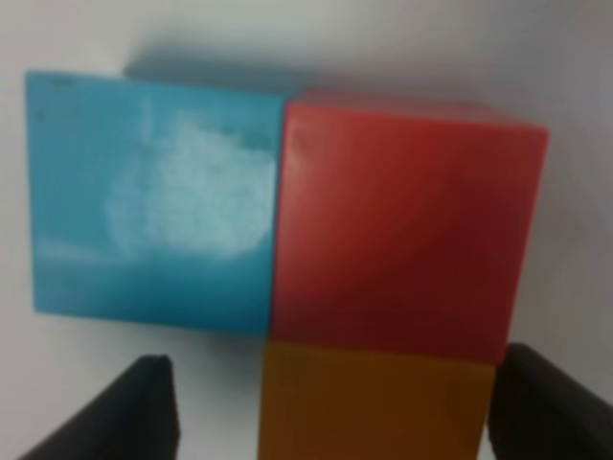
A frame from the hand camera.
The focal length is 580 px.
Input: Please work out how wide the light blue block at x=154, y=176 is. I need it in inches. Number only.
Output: 1.5
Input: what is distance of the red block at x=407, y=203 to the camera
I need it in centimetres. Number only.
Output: 9.1
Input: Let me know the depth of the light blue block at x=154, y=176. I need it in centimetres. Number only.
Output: 9.2
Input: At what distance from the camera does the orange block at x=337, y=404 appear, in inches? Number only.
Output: 4.1
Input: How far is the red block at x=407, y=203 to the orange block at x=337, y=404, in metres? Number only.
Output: 0.038
